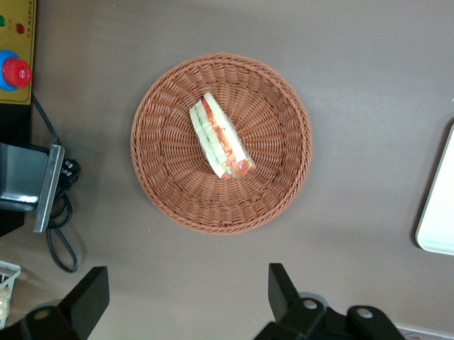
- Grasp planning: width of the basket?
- 292 millimetres
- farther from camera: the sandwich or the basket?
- The basket
